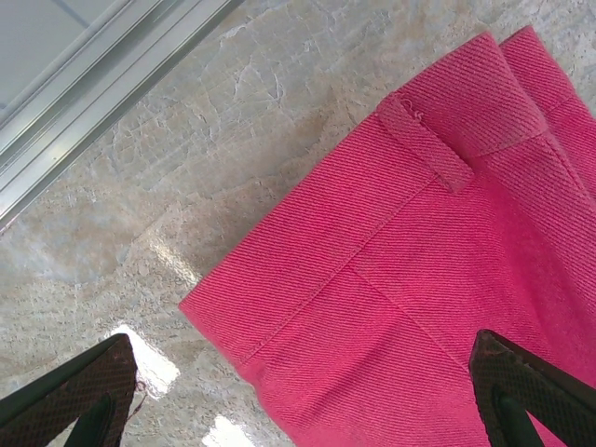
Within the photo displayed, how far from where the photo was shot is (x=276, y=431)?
0.192 meters

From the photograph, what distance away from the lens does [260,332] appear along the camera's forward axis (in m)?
0.165

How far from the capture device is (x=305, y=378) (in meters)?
0.168

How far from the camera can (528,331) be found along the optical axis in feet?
0.552

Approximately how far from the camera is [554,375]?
0.221 feet

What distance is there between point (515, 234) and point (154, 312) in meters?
0.172

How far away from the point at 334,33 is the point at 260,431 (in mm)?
206

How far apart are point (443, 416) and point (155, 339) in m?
0.145

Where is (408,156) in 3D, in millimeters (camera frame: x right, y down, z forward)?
(50, -31, 162)

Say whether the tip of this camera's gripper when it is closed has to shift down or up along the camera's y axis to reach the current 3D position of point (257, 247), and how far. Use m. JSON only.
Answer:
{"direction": "up", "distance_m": 0.024}

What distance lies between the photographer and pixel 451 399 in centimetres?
16.8

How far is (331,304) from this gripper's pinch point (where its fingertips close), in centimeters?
7.3

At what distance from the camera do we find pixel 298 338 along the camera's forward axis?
0.167m

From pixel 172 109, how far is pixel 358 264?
11.5 cm

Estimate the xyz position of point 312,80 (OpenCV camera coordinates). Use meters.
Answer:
(0.008, -0.071, 0.176)

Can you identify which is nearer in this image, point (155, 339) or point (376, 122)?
point (376, 122)

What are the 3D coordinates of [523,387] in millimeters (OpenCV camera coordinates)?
(46, 32, 73)

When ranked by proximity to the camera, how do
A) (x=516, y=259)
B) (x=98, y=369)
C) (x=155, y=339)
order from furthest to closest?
(x=155, y=339)
(x=516, y=259)
(x=98, y=369)

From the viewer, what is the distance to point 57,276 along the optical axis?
0.179 metres

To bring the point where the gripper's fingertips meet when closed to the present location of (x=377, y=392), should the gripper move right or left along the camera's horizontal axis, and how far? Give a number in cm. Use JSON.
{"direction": "right", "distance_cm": 3.6}

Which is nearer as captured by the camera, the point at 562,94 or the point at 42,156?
the point at 562,94

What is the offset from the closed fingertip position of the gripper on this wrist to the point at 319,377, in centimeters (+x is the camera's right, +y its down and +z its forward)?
(0.9, 3.7, 7.3)

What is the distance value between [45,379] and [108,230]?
0.398 ft

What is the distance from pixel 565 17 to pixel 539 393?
19.6cm

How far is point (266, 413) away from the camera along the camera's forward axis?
0.191 meters

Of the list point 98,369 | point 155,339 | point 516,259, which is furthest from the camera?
point 155,339
